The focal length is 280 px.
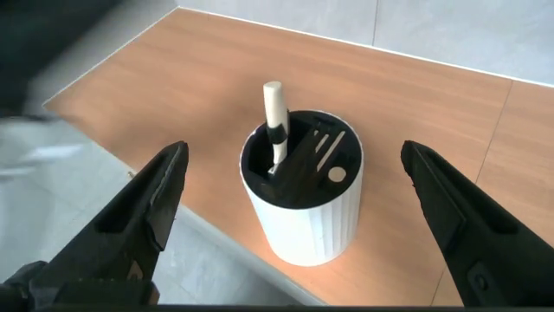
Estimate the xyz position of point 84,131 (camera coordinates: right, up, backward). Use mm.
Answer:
(-559, 70, -816)

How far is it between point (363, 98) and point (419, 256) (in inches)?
14.98

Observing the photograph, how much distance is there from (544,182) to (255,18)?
837 millimetres

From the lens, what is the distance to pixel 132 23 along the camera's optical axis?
0.977 m

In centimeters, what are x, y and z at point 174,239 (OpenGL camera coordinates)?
(-52.1, -43.3, -144.4)

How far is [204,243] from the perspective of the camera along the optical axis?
4.606 ft

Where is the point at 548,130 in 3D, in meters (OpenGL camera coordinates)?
(0.528, 0.048, -0.542)

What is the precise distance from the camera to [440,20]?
0.595 meters

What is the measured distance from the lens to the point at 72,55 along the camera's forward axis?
879 millimetres

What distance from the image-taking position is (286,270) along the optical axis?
0.466m

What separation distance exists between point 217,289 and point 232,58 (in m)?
1.003

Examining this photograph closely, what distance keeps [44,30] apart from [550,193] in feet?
4.120

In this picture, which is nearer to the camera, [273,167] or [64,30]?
[273,167]

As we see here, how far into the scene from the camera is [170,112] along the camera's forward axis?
789 millimetres

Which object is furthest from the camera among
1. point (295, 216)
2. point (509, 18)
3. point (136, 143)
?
point (136, 143)

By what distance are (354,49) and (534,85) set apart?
1.352ft

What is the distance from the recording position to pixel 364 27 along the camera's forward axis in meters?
0.708

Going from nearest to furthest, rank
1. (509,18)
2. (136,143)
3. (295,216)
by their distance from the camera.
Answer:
(295,216) < (509,18) < (136,143)

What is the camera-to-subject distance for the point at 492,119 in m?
0.579

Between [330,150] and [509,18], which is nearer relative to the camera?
[330,150]

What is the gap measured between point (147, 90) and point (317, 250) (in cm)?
74.6

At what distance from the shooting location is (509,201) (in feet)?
1.557

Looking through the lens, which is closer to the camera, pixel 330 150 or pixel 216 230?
pixel 330 150
